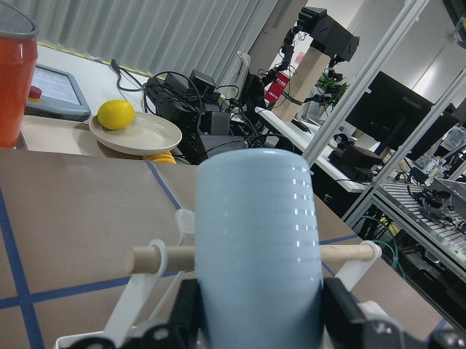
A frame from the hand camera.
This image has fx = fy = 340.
camera-to-cup at pixel (259,268) distance: 5.0 inches
the cup at pixel (259,268) vertical misalignment, end effector frame: 1.0 inches up
